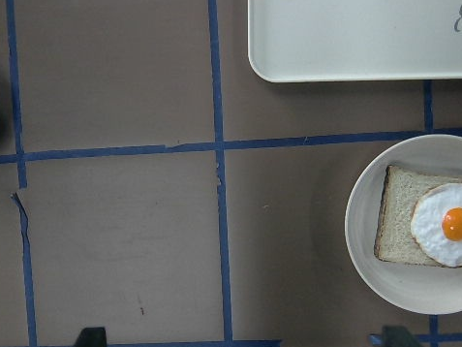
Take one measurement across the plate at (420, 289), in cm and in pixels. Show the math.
Physical size ≈ 19.9 cm
Edge pixels: (428, 135), (428, 313)
Size in pixels = 313 - 135 = 178 px
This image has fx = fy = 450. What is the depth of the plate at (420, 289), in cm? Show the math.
Distance from the camera = focal length × physical size / size in pixels = 450 × 19.9 / 178 = 50.3 cm
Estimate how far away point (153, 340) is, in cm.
54.5
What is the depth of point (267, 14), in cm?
51.5
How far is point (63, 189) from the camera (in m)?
0.542
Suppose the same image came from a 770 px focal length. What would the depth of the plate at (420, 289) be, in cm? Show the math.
Distance from the camera = focal length × physical size / size in pixels = 770 × 19.9 / 178 = 86.1 cm
